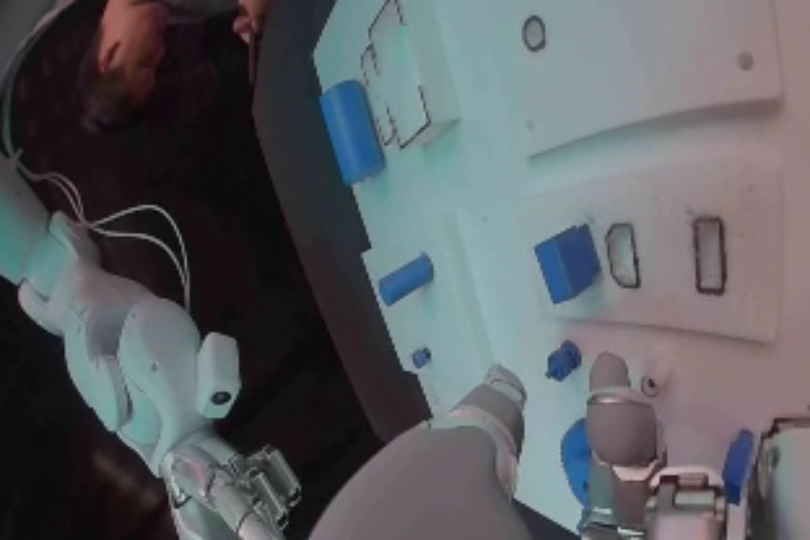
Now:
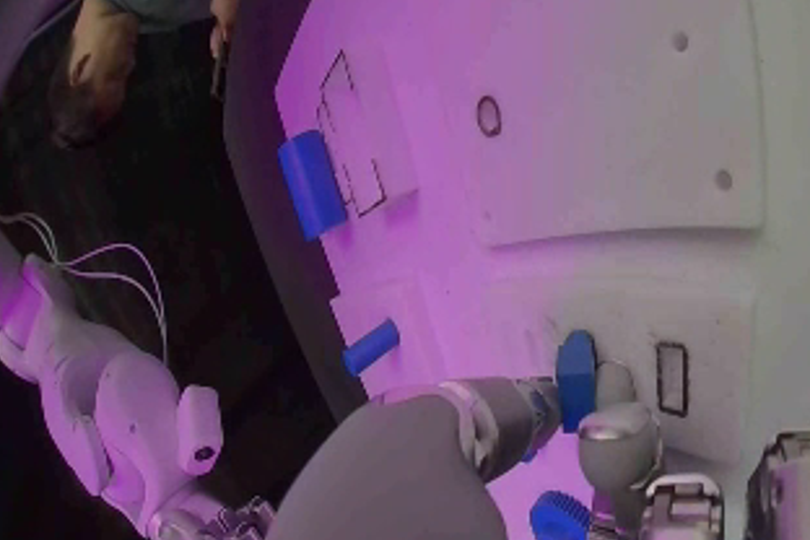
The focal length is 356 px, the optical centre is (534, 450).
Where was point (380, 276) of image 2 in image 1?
[414, 217]
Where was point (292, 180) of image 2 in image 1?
[332, 123]
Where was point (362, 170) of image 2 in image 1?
[406, 100]
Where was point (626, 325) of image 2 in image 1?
[664, 208]
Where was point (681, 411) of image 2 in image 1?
[719, 288]
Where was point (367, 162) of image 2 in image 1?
[412, 91]
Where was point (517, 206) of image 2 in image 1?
[559, 111]
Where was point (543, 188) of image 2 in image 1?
[584, 90]
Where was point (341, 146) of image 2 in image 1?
[384, 88]
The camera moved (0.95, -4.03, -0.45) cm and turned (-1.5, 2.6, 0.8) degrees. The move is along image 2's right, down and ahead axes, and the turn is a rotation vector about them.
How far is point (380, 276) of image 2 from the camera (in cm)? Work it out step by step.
In image 1: (414, 217)
Lens distortion: too large to triangulate
Estimated depth: about 21.7 cm
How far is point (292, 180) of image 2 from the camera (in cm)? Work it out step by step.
In image 1: (332, 123)
Lens distortion: too large to triangulate
Estimated depth: about 17.1 cm
